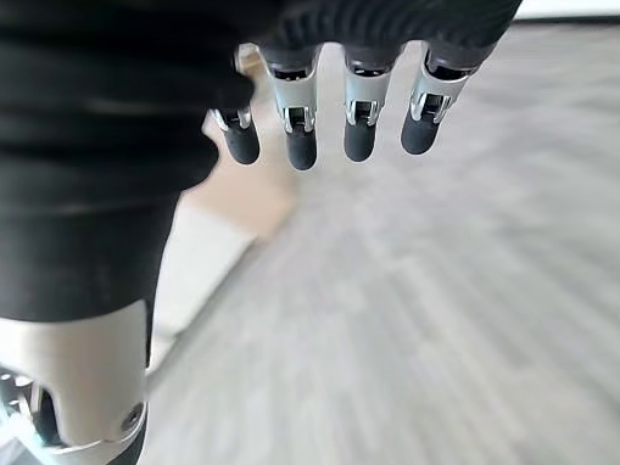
Which is closer to where the photo was taken from, the surface at (33, 416) or the surface at (305, 89)? Use a full sentence.
Of the surface at (33, 416) and the surface at (305, 89), the lower depth value goes to the surface at (33, 416).

Now determine: the surface at (269, 50) or the surface at (197, 108), which is farther from the camera? Use a full sentence.
Of the two, the surface at (269, 50) and the surface at (197, 108), the farther is the surface at (269, 50).

Judge whether the surface at (312, 18) lies more than 3.5 cm away from the camera. Return a boolean.
true

